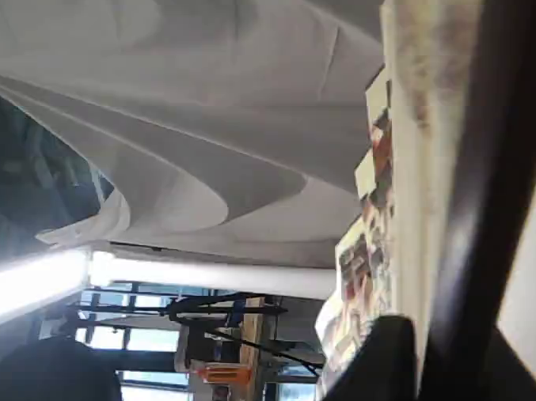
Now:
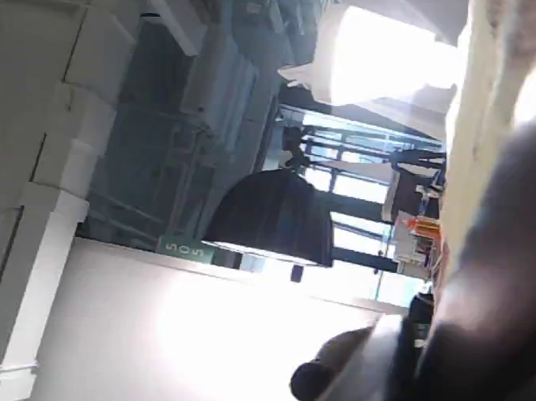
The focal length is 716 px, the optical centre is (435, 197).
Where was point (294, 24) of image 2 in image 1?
[65, 176]
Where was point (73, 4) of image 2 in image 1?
out of view
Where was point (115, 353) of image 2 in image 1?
out of view
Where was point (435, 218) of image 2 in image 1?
[232, 363]
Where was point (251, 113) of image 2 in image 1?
hidden
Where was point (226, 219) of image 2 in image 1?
out of view
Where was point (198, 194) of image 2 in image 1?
out of view
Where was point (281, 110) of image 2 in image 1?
hidden
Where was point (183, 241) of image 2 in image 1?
out of view
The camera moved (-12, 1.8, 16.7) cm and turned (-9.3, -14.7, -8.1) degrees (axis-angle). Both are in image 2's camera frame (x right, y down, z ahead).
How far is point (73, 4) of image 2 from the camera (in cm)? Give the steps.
In image 1: out of view, so can't triangulate
Depth by eye: about 386.9 cm
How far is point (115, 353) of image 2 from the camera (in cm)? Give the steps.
In image 1: out of view, so can't triangulate
Depth by eye: about 388.3 cm
